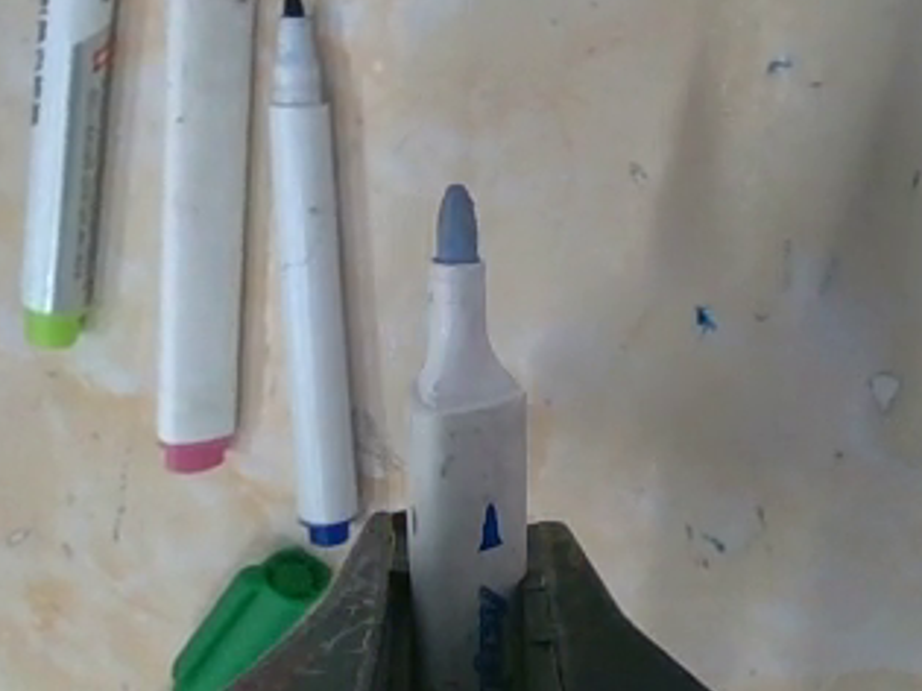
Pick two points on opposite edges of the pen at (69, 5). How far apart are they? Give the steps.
True span ≈ 1.1 cm
Edges: (39, 3), (112, 9)
Span in pixels = sqrt((112 - 39)^2 + (9 - 3)^2) = 73 px
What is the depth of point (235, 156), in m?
0.176
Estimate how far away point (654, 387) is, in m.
0.167
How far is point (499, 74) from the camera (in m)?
0.161
